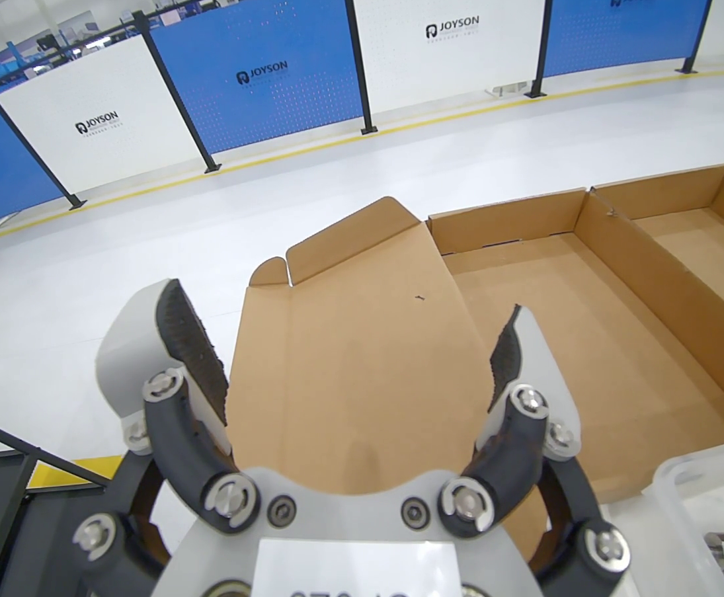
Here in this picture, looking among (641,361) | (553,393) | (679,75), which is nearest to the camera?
(553,393)

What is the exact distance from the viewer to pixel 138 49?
6.725 ft

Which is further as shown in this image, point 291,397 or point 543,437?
point 291,397

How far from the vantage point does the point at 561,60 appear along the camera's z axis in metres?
2.49

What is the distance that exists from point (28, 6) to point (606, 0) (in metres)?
5.12

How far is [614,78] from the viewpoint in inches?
103.84

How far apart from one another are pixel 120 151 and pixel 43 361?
198.2 centimetres

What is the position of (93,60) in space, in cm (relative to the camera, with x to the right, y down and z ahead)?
(-194.9, -173.4, 202.3)

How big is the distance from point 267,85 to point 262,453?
2.83 m

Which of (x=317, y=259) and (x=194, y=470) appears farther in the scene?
(x=317, y=259)

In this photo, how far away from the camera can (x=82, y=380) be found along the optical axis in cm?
127.9

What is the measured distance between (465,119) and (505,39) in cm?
65.0

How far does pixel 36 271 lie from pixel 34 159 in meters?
1.13

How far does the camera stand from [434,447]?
0.24 metres

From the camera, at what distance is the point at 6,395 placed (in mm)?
1271

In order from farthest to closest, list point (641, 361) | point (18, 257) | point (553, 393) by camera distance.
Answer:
1. point (18, 257)
2. point (641, 361)
3. point (553, 393)

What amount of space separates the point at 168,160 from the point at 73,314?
5.500ft

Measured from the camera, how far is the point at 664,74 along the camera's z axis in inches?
102.49

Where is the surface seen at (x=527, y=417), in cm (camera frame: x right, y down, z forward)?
(4.2, 3.0, 8.2)

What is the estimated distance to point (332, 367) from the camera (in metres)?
0.32

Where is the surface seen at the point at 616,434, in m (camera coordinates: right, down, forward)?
(0.214, 0.114, 0.266)

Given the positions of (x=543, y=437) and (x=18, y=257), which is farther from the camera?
(x=18, y=257)

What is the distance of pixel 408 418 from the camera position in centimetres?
25.9
